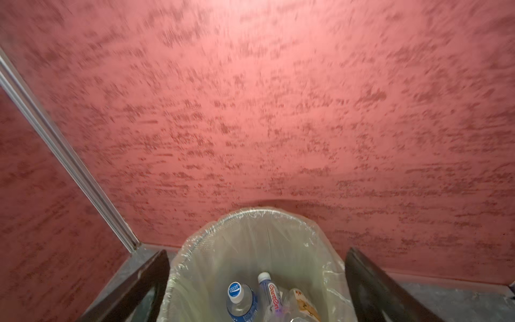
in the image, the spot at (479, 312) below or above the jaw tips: below
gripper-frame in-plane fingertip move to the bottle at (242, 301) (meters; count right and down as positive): -0.02, 0.33
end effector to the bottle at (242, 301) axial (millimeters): 144
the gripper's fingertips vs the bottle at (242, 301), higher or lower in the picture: higher
